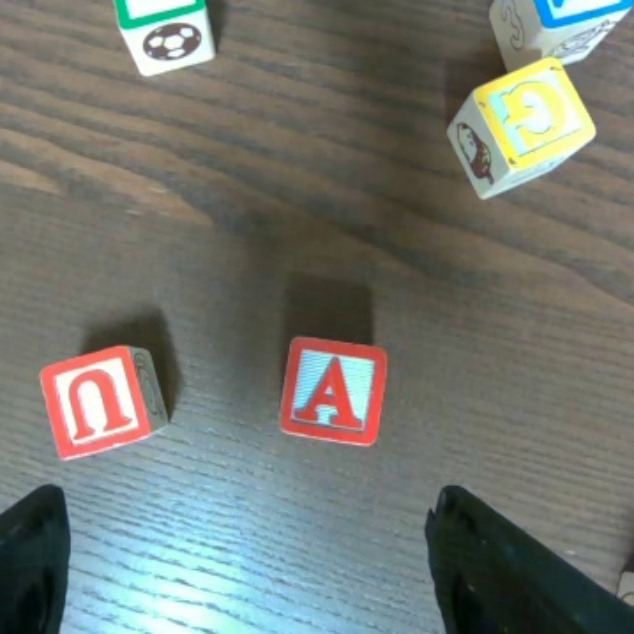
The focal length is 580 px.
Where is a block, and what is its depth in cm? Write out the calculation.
Position in the image: (336, 369)
Edge pixels: (326, 441), (340, 343)
Apparent span = √((340 - 326)² + (441 - 343)²) = 99 px
Real span ≈ 3.0 cm
Depth = focal length × real span / apparent span = 580 × 3.0 / 99 = 17.6 cm
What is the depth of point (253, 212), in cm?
21.4
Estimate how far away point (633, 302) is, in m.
0.202
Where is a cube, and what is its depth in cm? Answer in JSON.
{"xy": [520, 128], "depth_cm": 18.0}
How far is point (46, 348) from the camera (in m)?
0.214
